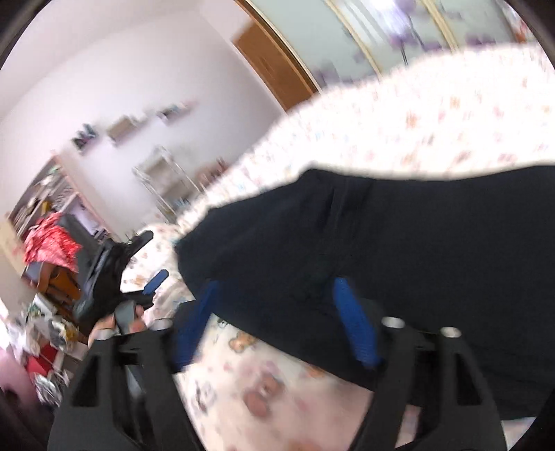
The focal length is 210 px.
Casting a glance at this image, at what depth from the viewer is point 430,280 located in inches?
4.96

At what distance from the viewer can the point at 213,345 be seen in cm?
20.3

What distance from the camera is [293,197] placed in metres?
0.317

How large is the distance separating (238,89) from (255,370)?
130.73 inches

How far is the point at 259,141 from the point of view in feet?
9.492

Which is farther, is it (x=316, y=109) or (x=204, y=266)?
(x=316, y=109)

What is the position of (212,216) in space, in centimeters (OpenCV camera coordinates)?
(-14.8, -2.2, 47.2)

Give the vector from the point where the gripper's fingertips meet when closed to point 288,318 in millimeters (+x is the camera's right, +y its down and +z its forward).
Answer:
(9, 49, 56)

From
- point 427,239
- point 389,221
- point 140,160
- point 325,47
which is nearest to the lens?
point 427,239

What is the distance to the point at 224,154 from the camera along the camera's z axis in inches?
100.52

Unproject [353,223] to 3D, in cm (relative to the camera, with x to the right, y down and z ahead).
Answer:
(7.6, -0.3, 20.6)

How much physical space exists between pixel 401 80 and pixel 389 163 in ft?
2.305

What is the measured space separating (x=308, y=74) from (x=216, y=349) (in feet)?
8.289

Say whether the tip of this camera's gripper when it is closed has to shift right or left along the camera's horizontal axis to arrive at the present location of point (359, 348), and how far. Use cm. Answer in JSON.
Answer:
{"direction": "right", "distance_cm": 3.2}

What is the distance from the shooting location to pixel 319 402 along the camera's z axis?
0.362ft

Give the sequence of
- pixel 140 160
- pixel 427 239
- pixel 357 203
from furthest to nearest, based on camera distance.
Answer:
pixel 140 160
pixel 357 203
pixel 427 239

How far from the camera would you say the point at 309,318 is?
17.4 centimetres

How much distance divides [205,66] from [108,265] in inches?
125.89

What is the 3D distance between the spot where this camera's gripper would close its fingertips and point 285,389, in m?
0.093

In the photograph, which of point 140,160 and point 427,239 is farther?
point 140,160

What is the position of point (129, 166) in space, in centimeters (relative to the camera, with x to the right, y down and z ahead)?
(-158.5, -63.8, 182.1)

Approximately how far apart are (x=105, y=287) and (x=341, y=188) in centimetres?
33.0

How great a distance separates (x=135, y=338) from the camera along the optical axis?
0.063 metres

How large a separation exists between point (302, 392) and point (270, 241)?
0.637 ft

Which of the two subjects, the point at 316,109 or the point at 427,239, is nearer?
the point at 427,239

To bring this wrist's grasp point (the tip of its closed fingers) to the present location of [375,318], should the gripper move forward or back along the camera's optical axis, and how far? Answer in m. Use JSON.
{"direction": "back", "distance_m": 0.054}

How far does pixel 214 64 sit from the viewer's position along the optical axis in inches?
92.78
